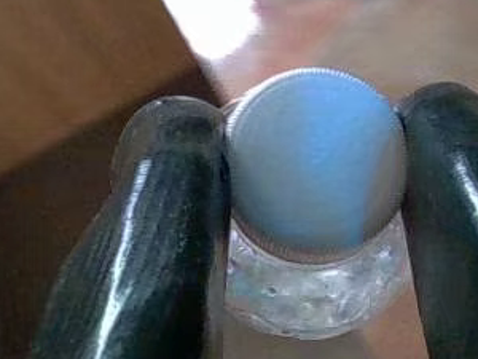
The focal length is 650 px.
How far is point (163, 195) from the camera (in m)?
0.069
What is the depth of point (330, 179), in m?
0.089
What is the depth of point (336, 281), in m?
0.106
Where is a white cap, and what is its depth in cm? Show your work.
Position in the image: (316, 150)
Edges: (310, 68), (324, 259)
Size in the image = sqrt((324 - 310)^2 + (259 - 68)^2) = 192 px
Real size: about 2.7 cm
Distance from the camera = focal length * real size / size in the image = 650 * 2.7 / 192 = 9.1 cm
